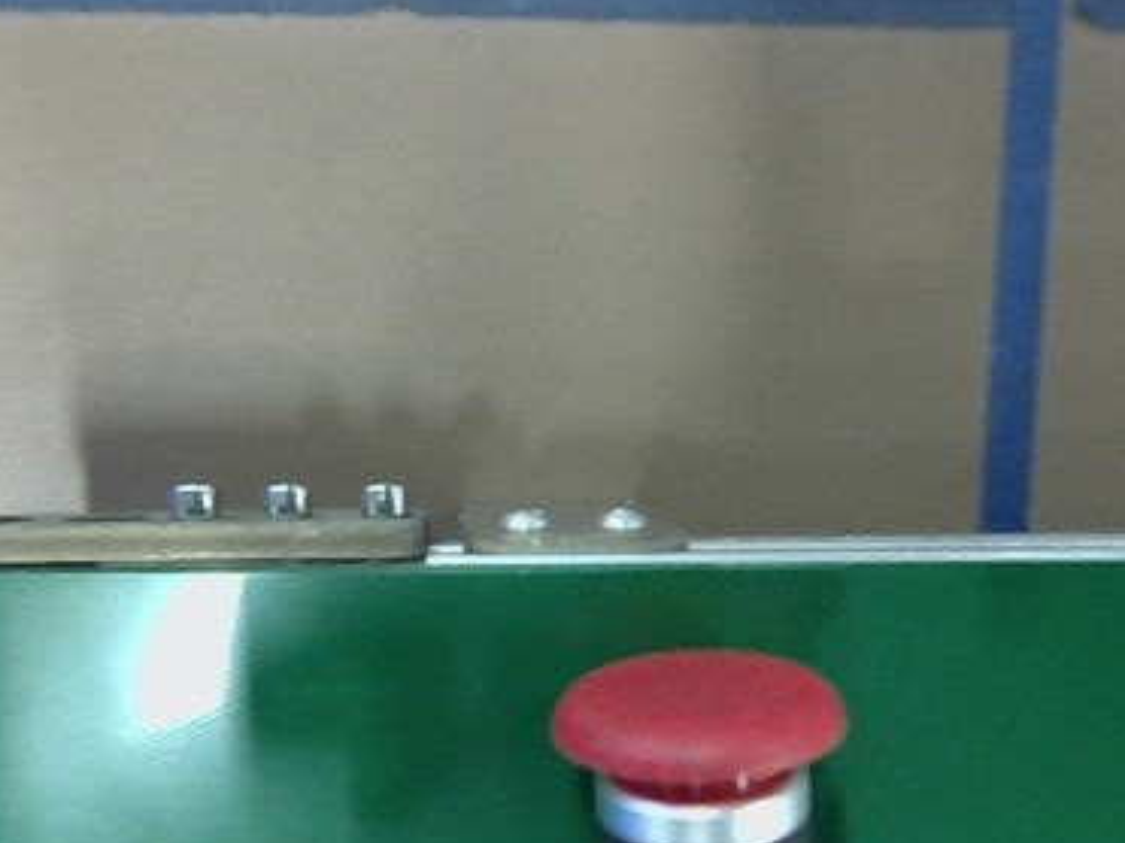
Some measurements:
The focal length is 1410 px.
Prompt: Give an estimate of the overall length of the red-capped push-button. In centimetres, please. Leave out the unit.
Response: 4.2

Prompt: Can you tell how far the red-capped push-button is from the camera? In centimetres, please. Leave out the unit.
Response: 19.7

